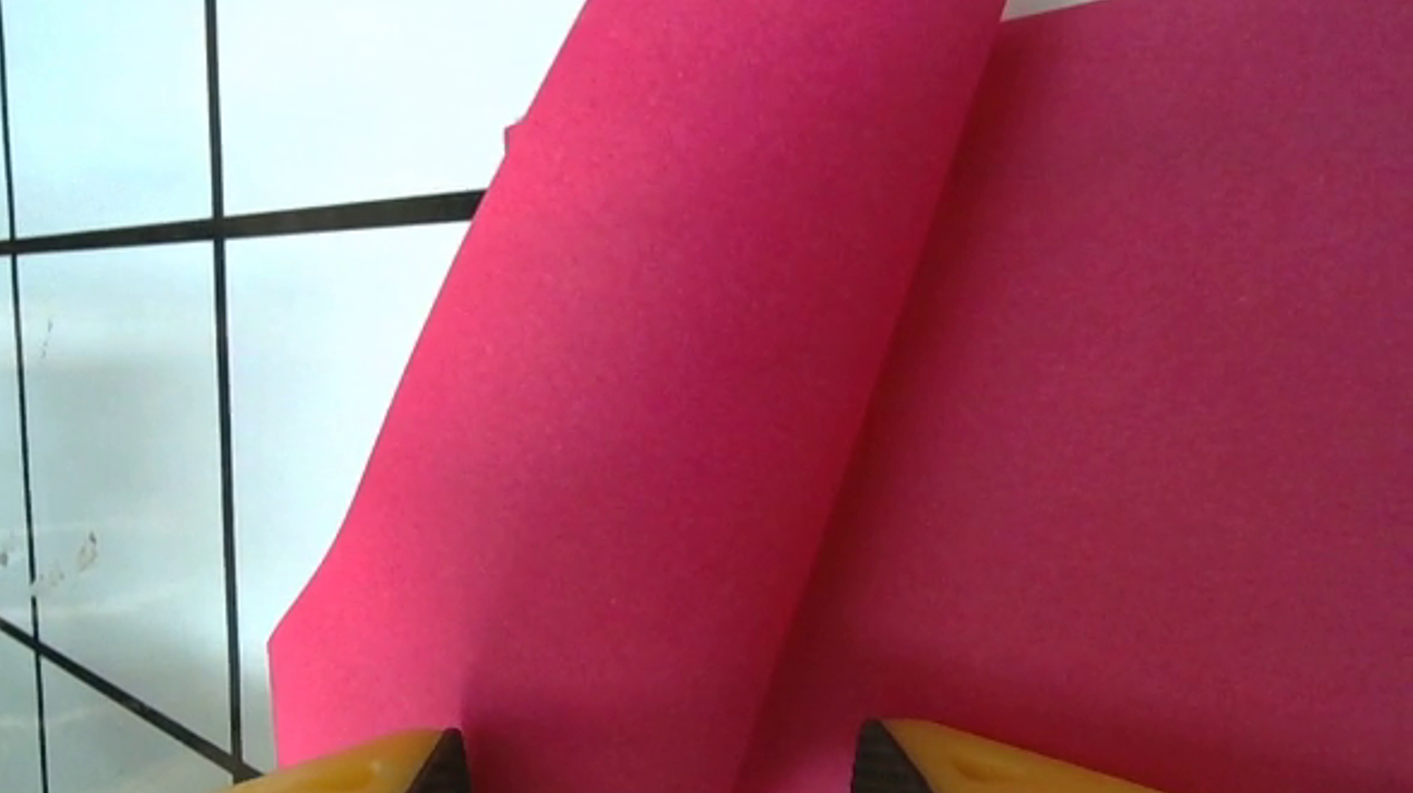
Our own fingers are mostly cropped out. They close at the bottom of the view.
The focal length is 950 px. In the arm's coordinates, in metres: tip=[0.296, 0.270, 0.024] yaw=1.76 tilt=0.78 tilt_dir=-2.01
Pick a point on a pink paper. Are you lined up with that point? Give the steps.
Pink paper: at (565, 570)
Spot straight below the gripper: (664, 773)
Error right in the image ≈ -0.002 m
Error up in the image ≈ 0.021 m
Image right, in the arm's axes = (cos(yaw), sin(yaw)) = (cos(1.76), sin(1.76)) = (-0.188, 0.982)
Image up, in the arm's axes = (-sin(yaw), cos(yaw)) = (-0.982, -0.188)
Move = error right × image right + error up × image up = -0.002 × (-0.188, 0.982) + 0.021 × (-0.982, -0.188) = (-0.020, -0.006) m
Target = tip + move = (0.296, 0.270) + (-0.020, -0.006) = (0.276, 0.264) m
Distance to move = √((-0.020)² + (-0.006)²) = 0.021 m
Lined up (within 0.02 m)? 0.021 ≥ 0.02, so no
